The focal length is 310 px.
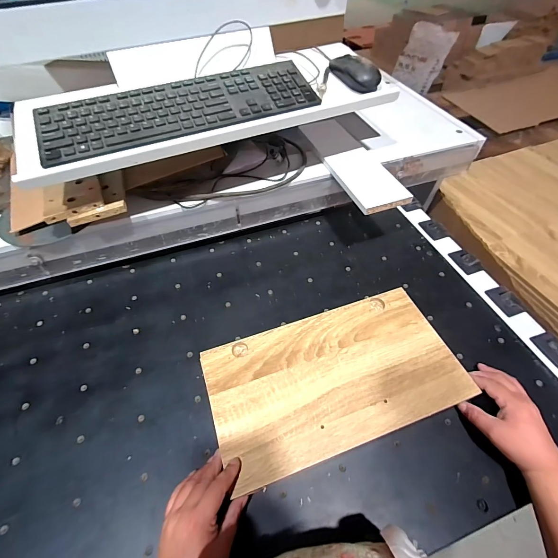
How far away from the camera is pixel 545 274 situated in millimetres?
809

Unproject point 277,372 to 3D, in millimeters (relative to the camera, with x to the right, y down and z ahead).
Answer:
(-3, 139, 460)

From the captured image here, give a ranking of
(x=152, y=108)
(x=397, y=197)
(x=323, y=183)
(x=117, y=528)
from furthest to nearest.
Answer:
(x=323, y=183), (x=397, y=197), (x=152, y=108), (x=117, y=528)

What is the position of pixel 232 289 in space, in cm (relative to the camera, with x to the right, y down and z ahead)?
(-8.9, 2.0, 59.2)

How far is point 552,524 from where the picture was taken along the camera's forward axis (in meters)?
0.338

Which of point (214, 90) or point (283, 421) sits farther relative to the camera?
point (214, 90)

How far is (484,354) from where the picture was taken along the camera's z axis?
0.499m

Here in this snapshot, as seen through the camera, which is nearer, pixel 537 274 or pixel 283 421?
pixel 283 421

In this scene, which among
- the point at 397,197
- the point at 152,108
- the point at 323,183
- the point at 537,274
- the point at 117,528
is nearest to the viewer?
the point at 117,528

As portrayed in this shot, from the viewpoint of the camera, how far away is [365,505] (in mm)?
388

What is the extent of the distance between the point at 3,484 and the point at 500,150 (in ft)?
7.160

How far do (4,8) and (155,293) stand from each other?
482 millimetres

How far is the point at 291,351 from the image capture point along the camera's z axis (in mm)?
481

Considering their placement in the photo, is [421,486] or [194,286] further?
[194,286]

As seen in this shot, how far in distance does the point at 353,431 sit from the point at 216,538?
0.198 m

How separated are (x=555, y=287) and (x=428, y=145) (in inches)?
19.78

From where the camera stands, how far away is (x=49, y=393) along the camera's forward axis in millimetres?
479

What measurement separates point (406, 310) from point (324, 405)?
215 mm

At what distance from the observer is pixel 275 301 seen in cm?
57.6

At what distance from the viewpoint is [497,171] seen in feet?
3.677

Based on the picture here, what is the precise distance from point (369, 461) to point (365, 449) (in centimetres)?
1.4

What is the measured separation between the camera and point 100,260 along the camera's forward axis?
0.600 metres

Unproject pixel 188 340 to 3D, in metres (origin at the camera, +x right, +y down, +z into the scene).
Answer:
(-0.155, 0.105, 0.530)
